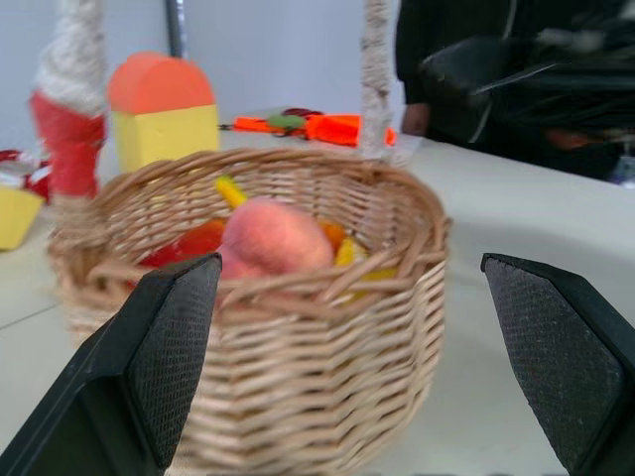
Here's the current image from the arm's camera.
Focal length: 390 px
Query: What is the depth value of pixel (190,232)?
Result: Depth: 10.6 inches.
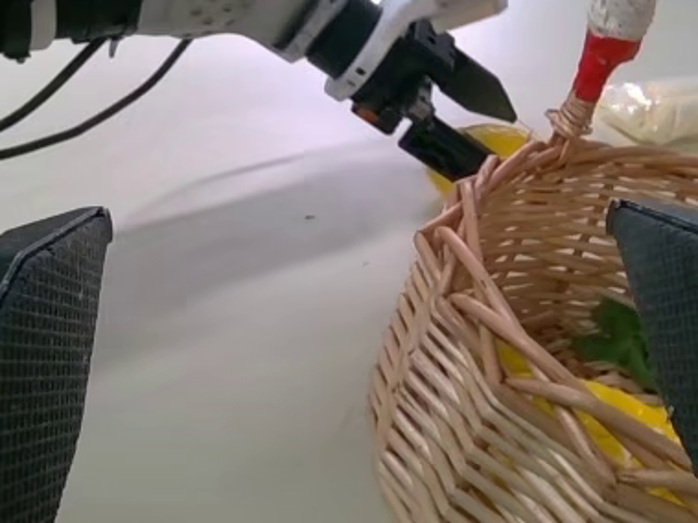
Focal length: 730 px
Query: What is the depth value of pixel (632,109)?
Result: Depth: 20.5 inches.
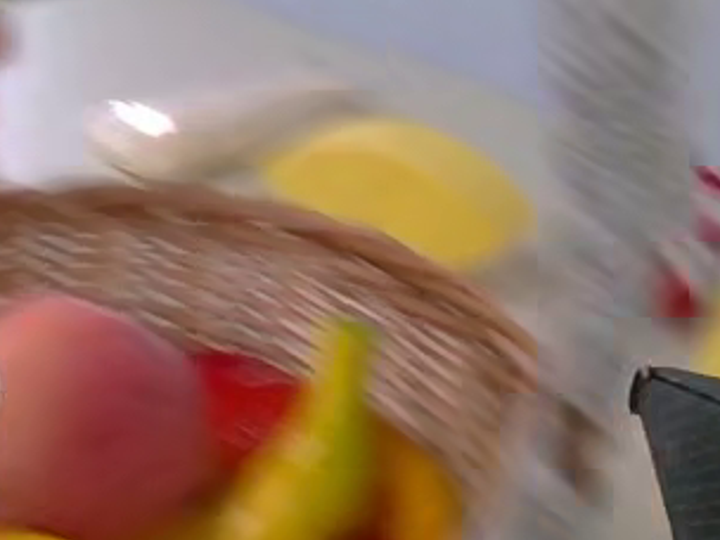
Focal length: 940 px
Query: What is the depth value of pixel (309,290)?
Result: Depth: 11.7 inches.
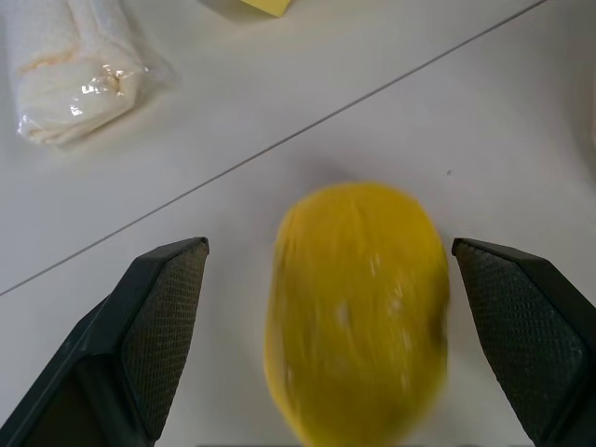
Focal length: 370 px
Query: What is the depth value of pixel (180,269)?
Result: Depth: 3.3 inches.
